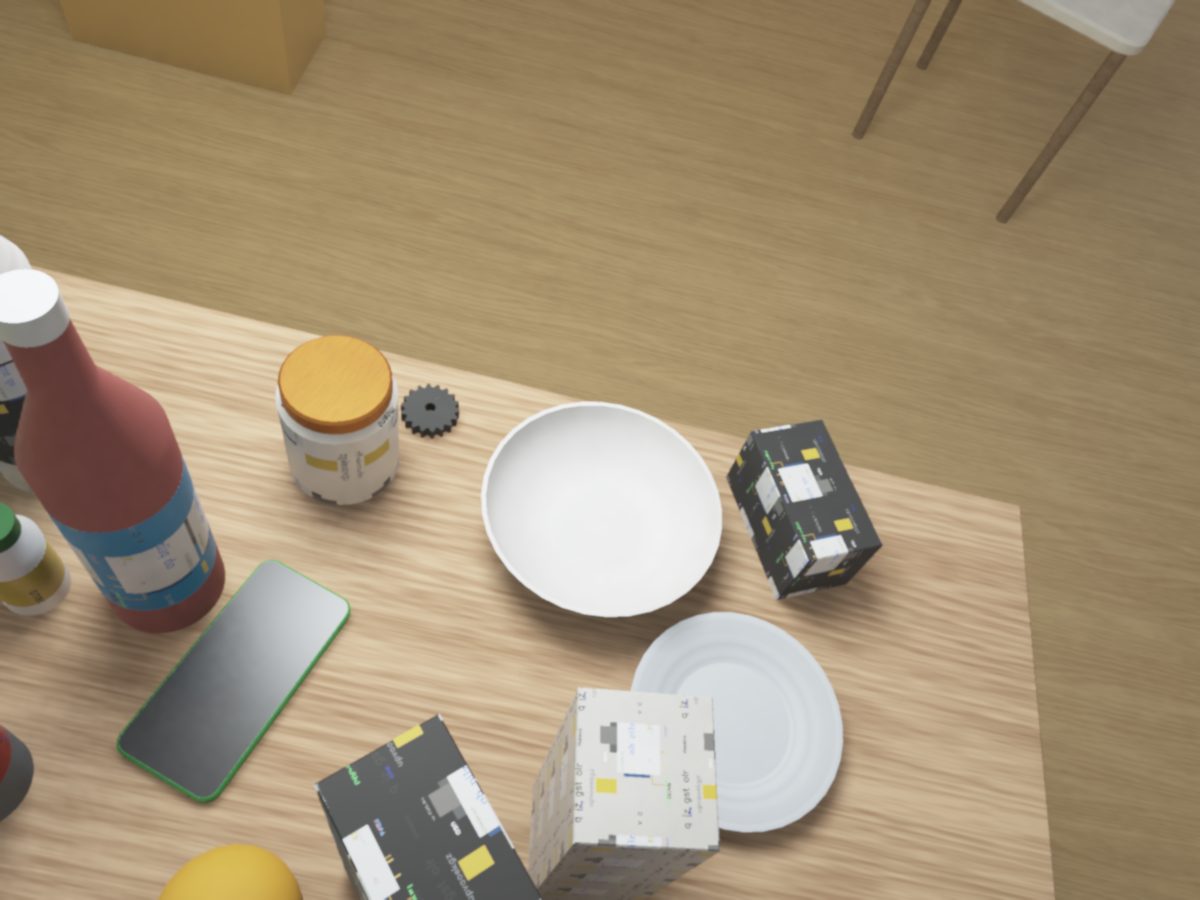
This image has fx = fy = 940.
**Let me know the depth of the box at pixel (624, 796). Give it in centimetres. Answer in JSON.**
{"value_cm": 43.4}

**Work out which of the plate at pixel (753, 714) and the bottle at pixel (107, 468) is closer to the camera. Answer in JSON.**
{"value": "bottle"}

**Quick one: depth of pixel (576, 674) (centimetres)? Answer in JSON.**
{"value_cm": 67.3}

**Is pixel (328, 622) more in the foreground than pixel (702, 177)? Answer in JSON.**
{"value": true}

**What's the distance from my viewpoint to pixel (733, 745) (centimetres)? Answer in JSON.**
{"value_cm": 66.1}

